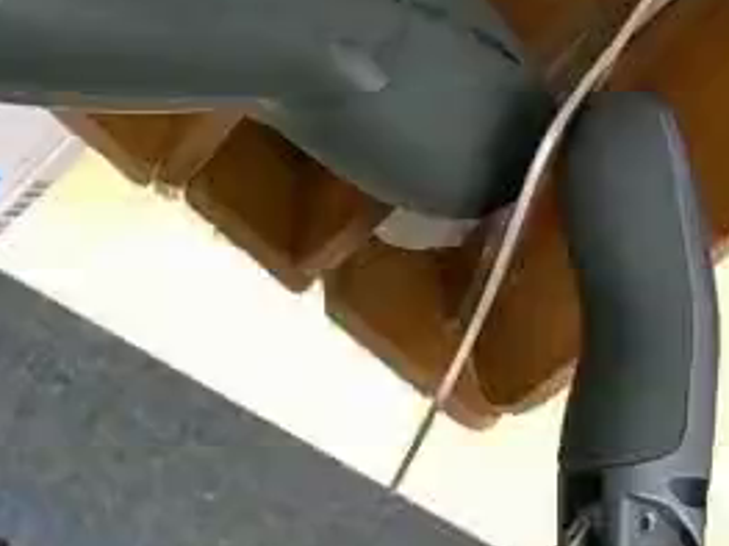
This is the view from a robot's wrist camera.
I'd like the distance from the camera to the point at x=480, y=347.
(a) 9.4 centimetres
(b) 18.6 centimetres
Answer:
b
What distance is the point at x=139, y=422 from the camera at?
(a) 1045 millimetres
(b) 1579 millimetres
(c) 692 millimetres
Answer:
b
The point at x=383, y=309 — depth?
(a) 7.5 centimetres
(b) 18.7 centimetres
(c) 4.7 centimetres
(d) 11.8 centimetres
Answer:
b
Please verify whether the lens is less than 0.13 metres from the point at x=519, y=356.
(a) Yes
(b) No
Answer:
b
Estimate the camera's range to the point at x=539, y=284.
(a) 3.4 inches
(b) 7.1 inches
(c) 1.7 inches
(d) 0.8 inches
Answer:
b
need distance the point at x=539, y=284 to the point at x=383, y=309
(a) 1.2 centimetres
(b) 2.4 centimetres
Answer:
b
